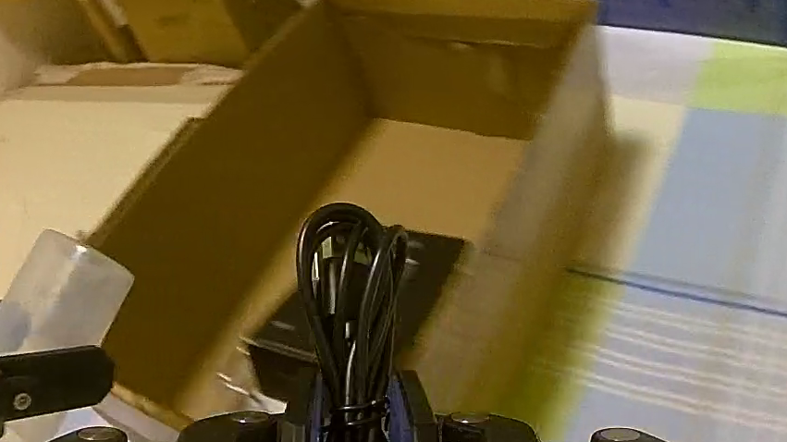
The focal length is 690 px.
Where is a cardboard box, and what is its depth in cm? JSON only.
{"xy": [457, 114], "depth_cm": 51.9}
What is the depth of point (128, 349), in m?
0.394
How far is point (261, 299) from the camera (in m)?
0.478
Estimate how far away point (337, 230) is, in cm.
15.3
